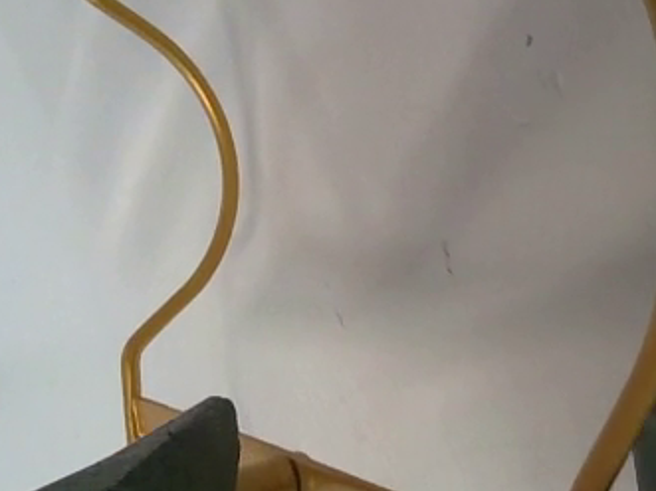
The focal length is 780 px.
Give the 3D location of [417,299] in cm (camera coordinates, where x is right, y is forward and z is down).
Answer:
(2.2, 19.2, 1.4)

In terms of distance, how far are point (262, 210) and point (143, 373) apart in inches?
4.60

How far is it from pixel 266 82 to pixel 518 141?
0.313 ft

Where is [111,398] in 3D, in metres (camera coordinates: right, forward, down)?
(-0.095, 0.355, 0.069)

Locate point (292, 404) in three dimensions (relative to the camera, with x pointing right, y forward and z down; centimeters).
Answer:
(-1.1, 24.1, 5.0)

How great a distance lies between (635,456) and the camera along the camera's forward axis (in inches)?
5.57

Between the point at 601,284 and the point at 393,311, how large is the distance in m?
0.064

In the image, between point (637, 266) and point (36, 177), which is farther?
point (36, 177)

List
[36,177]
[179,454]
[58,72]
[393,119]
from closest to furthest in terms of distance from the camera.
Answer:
[179,454] < [393,119] < [58,72] < [36,177]

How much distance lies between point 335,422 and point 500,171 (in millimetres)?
95

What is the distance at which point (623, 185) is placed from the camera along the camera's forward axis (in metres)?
0.143

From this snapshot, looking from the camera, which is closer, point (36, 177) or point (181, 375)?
point (181, 375)

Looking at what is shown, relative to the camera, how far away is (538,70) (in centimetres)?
15.7

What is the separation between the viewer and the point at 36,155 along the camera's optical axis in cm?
39.2

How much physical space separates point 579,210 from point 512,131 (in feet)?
0.078

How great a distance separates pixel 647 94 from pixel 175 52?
0.174 metres

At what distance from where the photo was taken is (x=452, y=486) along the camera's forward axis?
0.187 meters

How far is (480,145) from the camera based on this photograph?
0.562 feet

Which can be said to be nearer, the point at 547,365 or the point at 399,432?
the point at 547,365

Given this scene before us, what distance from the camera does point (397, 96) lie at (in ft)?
0.628

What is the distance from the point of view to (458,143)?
0.578ft

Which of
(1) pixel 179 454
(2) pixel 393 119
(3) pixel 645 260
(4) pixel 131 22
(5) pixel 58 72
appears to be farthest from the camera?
(5) pixel 58 72

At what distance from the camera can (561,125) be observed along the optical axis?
0.154 metres
